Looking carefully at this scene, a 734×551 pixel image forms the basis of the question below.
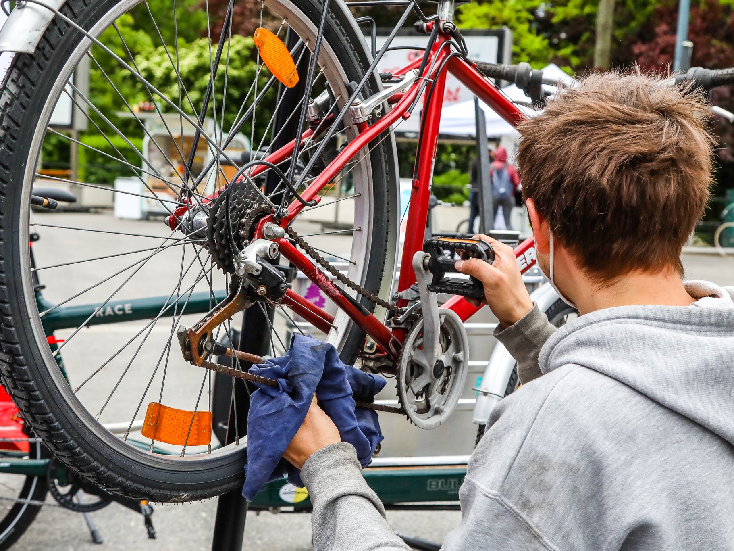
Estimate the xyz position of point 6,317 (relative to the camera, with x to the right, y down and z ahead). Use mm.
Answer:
(-582, 67, 1231)

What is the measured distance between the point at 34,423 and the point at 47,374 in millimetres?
84

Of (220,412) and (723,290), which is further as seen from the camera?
(220,412)

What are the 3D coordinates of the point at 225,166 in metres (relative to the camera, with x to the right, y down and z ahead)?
(-0.34, -0.26, 1.84)

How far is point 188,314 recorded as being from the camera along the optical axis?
2381mm

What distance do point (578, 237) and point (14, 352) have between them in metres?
0.91

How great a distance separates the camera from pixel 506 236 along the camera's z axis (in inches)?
109

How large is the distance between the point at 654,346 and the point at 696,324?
9 cm

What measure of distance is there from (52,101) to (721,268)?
13454 millimetres

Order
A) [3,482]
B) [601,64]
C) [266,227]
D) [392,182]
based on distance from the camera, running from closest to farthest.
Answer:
[266,227] → [392,182] → [3,482] → [601,64]

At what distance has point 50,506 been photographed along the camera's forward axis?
10.1ft

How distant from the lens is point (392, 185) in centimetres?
190

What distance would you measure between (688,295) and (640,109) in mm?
288

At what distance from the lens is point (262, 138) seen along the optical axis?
5.86 feet

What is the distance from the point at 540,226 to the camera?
3.87 feet

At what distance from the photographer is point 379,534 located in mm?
1057

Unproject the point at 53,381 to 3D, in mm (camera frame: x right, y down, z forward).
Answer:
(-535, 181, 1305)

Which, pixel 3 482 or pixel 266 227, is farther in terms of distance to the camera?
pixel 3 482

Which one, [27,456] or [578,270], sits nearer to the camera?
[578,270]

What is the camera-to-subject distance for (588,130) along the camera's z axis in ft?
3.57

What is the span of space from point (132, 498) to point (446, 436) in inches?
55.4

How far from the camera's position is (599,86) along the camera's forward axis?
120cm

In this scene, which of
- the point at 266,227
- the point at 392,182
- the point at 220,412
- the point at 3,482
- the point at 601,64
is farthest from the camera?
the point at 601,64
